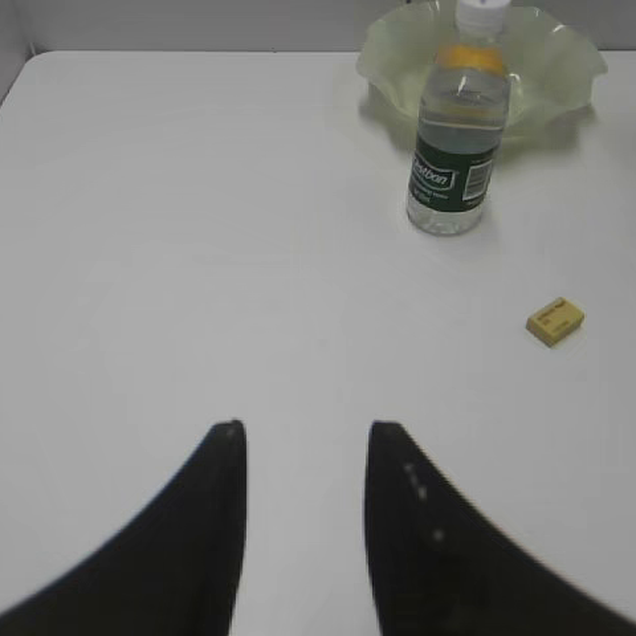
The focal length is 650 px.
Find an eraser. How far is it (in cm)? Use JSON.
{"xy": [559, 318], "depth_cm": 43.3}
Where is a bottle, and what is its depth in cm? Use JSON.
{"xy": [468, 86], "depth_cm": 42.5}
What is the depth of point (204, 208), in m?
0.526
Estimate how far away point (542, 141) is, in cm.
58.1
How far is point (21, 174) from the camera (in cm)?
55.7
